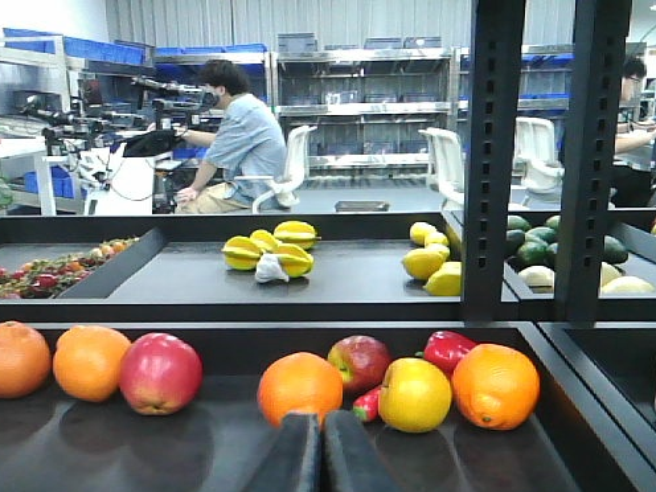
Would the red pepper near (446, 347) have to shift right in the image to move horizontally toward the apple near (160, 377)? -> No
If the red pepper near (446, 347) is nudged a bit to the right in the camera view, does the horizontal gap between it and the apple near (160, 377) shrink? -> No
